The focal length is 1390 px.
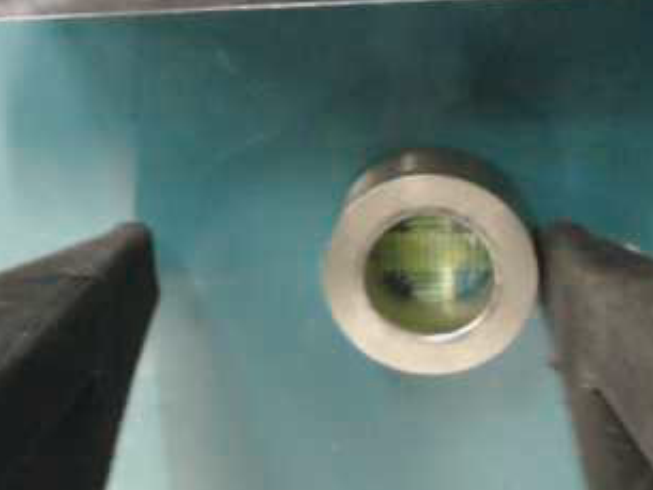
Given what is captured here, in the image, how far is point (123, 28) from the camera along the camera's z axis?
162 mm

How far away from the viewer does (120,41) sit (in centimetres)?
16.2

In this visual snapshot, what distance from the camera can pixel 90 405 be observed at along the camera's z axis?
5.38 inches

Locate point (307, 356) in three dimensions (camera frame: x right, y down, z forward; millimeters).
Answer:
(-2, 14, 174)

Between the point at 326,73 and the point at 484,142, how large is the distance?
2.0 cm

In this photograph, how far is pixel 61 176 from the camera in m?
0.17

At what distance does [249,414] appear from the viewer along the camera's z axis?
0.18 meters

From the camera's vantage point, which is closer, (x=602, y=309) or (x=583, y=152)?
(x=602, y=309)

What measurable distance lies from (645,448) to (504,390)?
0.06m

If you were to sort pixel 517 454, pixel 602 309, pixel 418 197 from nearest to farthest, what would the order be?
pixel 602 309 → pixel 418 197 → pixel 517 454

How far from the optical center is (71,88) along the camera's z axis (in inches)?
6.49

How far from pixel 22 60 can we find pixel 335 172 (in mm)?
39

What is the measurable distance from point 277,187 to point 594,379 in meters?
0.05

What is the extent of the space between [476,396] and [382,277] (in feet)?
0.07

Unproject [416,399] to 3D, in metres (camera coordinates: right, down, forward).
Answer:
(0.011, 0.019, 0.175)

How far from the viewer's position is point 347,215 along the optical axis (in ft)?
0.51

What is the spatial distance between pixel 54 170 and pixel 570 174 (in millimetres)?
62

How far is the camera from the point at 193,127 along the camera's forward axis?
0.542 ft

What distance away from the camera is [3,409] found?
4.32 inches

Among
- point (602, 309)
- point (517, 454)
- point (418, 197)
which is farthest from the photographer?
point (517, 454)

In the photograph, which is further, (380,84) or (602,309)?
(380,84)

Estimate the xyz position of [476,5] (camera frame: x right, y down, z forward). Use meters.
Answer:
(0.017, -0.027, 0.157)
